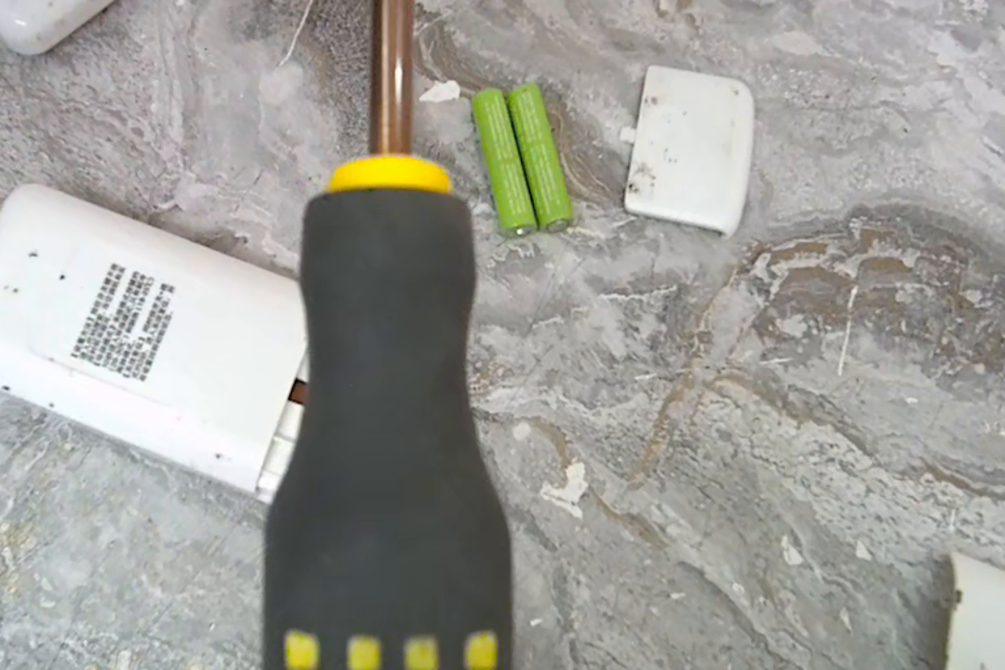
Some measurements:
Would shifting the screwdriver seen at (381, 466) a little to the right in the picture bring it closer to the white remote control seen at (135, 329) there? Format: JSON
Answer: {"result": "no"}
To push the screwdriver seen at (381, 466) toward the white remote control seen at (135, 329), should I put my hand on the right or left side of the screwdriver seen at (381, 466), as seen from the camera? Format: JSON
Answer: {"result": "right"}
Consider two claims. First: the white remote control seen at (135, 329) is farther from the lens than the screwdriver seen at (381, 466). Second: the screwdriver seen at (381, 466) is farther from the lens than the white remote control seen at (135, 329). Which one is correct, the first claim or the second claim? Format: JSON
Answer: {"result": "the first claim"}
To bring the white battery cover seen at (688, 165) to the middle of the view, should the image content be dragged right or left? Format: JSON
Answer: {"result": "left"}
